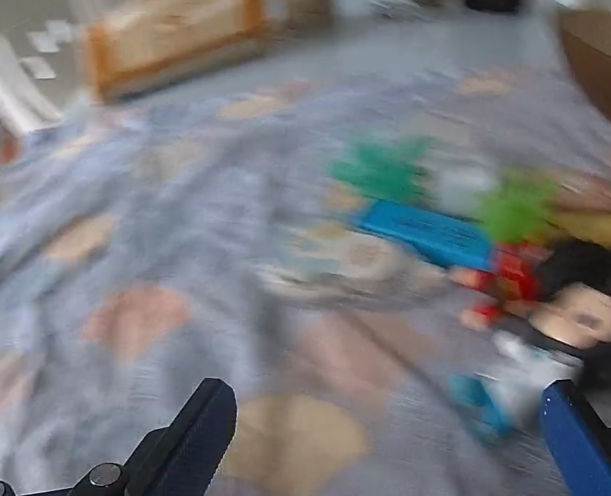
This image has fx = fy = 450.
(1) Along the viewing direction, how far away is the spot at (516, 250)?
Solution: Somewhere near 0.17m.
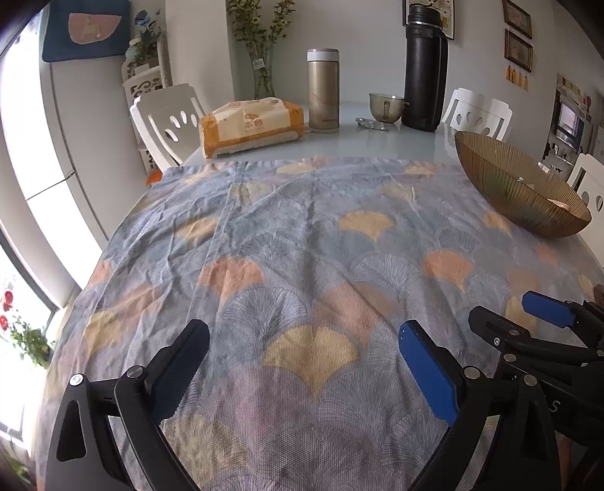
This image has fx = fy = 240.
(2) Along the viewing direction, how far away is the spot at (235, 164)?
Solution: Somewhere near 0.35m.
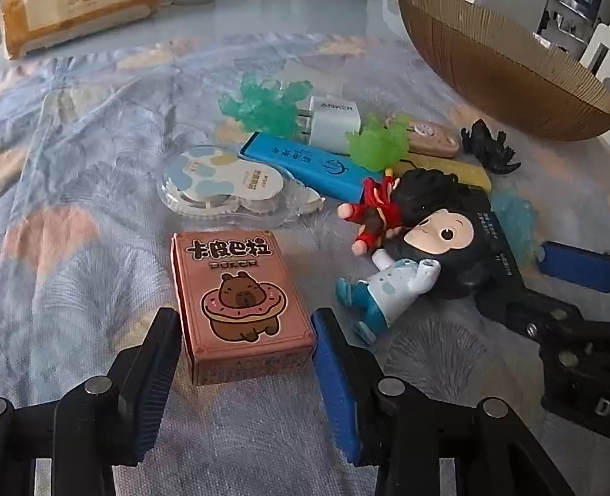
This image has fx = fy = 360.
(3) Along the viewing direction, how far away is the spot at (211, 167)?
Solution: Somewhere near 0.17m.
